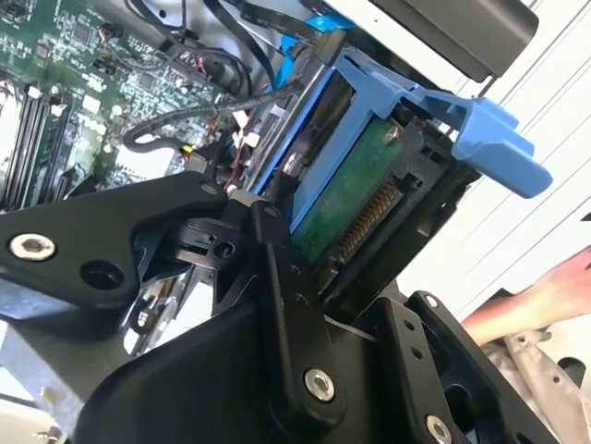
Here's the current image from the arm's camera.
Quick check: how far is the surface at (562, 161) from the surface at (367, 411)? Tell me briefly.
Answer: 39.9 centimeters or so.
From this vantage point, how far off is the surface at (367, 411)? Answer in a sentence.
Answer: Its depth is about 7.4 centimeters.
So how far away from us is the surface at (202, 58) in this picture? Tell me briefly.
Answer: 30.8 centimeters from the camera.
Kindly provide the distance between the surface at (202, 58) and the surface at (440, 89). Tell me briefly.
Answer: approx 20.8 centimeters
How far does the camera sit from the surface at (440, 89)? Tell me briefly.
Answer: About 18.3 centimeters from the camera.
